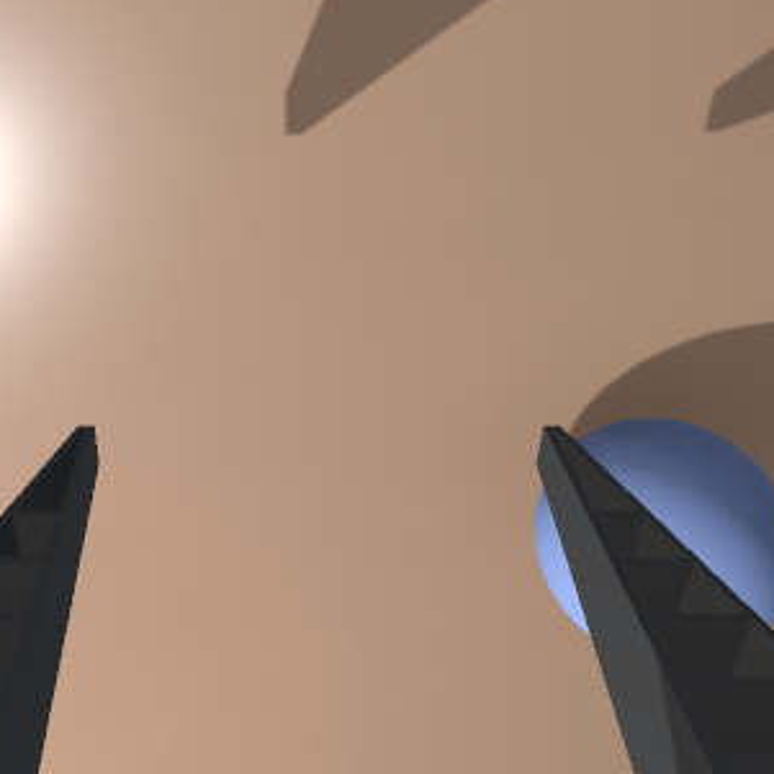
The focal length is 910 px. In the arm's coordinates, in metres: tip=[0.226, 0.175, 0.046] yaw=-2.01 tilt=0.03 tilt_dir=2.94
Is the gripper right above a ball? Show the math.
Ball: pixel (693, 505)
Where the gripper would land: (302, 251)
Gap right in the image ≈ 0.096 m
Gap up in the image ≈ -0.046 m
Image right, in the arm's axes = (cos(yaw), sin(yaw)) = (cos(-2.01), sin(-2.01)) = (-0.425, -0.905)
Image up, in the arm's axes = (-sin(yaw), cos(yaw)) = (0.905, -0.425)
Move = gap right * image right + gap up * image up = 0.096 * (-0.425, -0.905) + (-0.046) * (0.905, -0.425) = (-0.082, -0.067) m
Target = tip + move = (0.226, 0.175) + (-0.082, -0.067) = (0.144, 0.108) m
Distance to move = sqrt((-0.082)^2 + (-0.067)^2) = 0.106 m
Lined up (within 0.02 m)? 0.106 >= 0.02, so no
